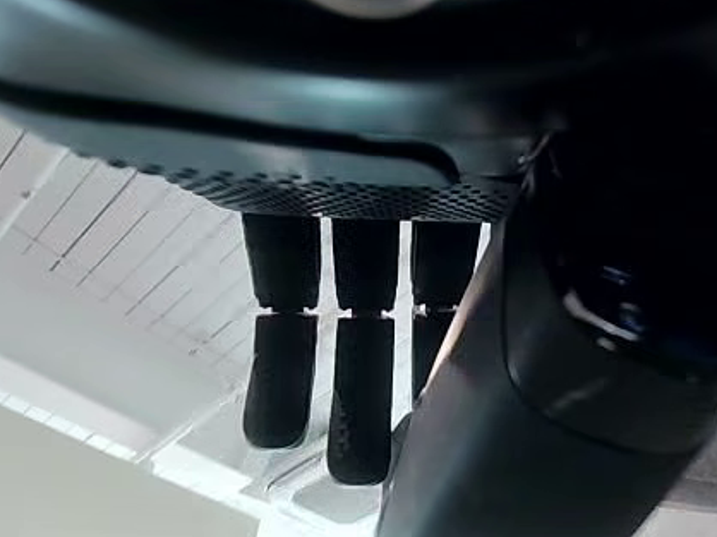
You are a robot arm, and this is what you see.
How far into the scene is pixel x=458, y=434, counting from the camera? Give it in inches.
3.2
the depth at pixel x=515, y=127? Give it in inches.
2.5
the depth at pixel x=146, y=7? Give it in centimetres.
5.8
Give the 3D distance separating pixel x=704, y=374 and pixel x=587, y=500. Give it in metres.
0.028
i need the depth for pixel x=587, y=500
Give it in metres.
0.073
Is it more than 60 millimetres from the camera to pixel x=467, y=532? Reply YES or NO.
YES.
